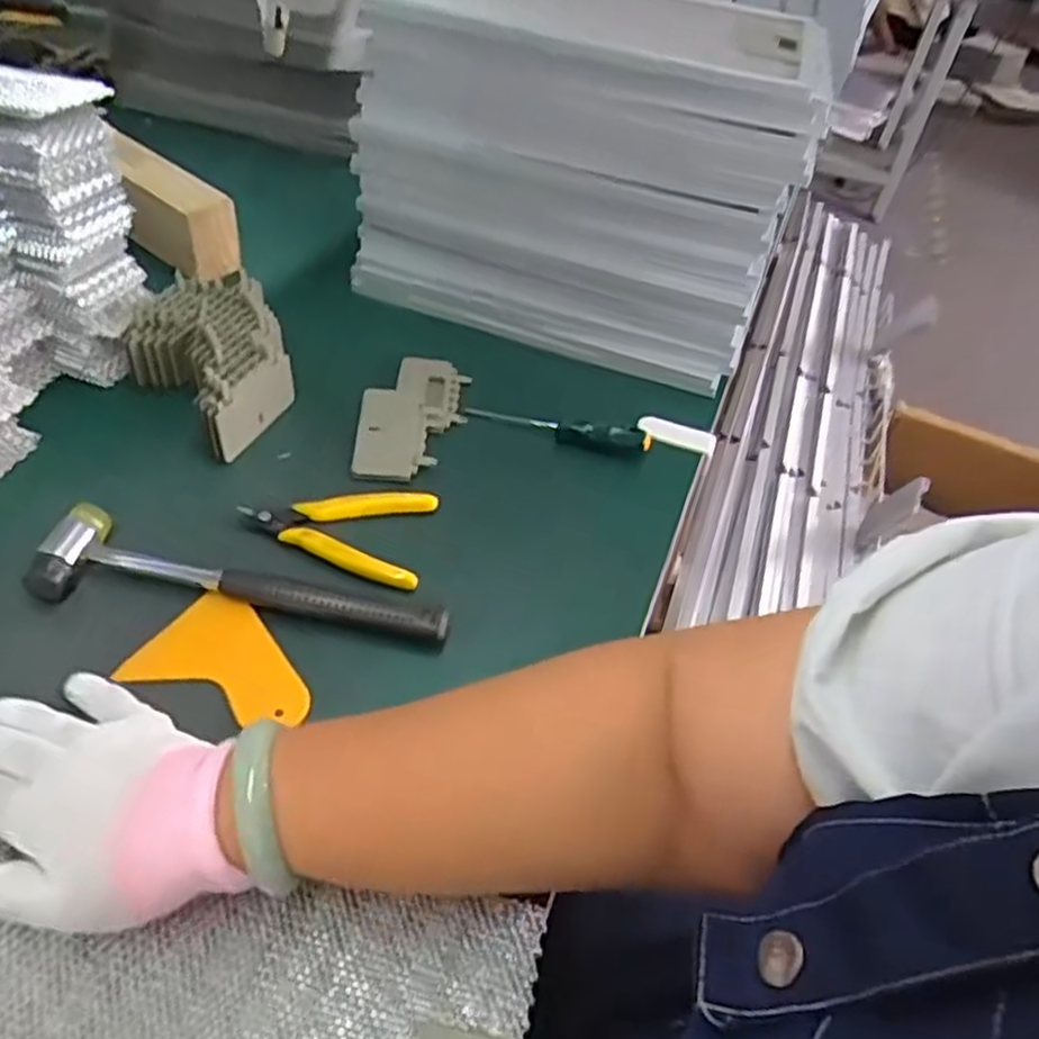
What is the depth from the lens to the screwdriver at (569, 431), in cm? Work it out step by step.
Opposite edges: (465, 415), (653, 439)
True size across the view ≈ 14.4 cm
Size in the image = √((653 - 465)² + (439 - 415)²) = 190 px
Focal length ≈ 830 px
Distance from the camera = focal length × true size / size in the image = 830 × 14.4 / 190 = 62.9 cm
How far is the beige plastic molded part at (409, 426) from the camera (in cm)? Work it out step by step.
Opposite edges: (407, 357), (407, 482)
True size across the view ≈ 9.4 cm
Size in the image = 482 - 357 = 125 px
Distance from the camera = focal length × true size / size in the image = 830 × 9.4 / 125 = 62.4 cm
